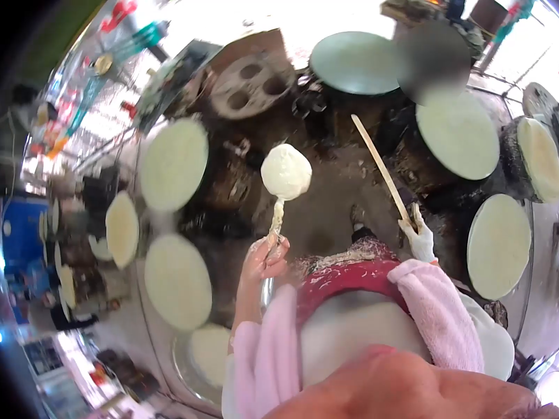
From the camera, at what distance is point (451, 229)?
66.9 centimetres

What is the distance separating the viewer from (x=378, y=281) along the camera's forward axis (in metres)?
0.280

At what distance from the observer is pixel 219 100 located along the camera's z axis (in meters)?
0.809

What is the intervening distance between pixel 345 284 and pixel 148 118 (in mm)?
1107

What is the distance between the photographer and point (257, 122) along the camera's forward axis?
82.9 centimetres

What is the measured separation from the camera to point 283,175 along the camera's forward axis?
17.26 inches

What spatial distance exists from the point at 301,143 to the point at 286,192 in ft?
2.482

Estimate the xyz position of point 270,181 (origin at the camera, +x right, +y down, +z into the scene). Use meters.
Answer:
(-0.018, -0.059, 0.447)

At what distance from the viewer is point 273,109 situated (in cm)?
75.2

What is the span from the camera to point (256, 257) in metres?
0.365

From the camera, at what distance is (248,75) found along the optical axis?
2.600ft

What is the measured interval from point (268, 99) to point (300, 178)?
473 mm

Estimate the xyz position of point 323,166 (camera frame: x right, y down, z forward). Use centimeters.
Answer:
(30.3, -30.6, 146.8)

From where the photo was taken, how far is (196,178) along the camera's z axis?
0.738 m

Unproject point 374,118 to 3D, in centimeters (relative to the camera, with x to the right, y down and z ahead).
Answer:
(40.7, -41.4, 82.7)
